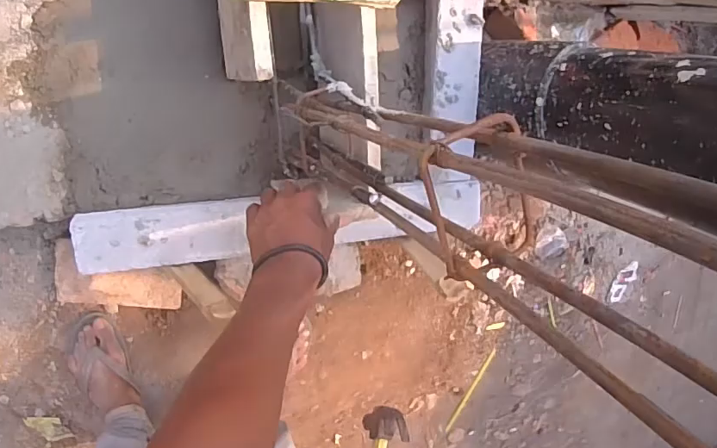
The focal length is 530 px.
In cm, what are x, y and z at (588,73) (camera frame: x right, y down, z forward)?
(27.8, -17.9, 57.5)

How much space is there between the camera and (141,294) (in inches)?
31.36

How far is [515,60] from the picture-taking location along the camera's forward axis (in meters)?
0.70

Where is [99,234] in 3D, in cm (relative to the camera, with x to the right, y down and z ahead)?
(-33.6, 1.3, 63.1)

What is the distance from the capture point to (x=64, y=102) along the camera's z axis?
1.979 feet

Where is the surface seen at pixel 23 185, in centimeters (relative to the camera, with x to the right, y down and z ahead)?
(-45.4, -5.4, 61.5)

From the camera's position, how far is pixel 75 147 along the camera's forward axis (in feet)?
2.06

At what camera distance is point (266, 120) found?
69.5cm

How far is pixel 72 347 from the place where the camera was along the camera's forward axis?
0.81 metres

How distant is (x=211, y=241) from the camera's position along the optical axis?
68.4 centimetres

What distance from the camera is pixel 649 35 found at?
3.481 feet

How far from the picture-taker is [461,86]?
0.74 m
